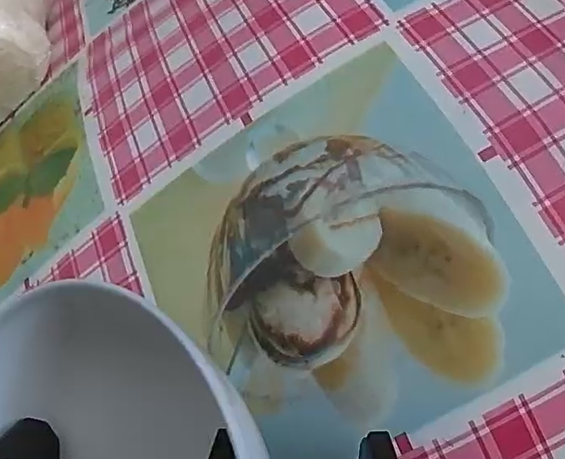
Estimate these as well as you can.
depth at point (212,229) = 172 millimeters
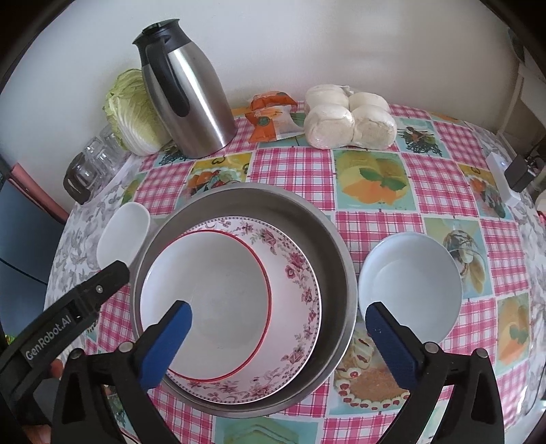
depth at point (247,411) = 129 millimeters
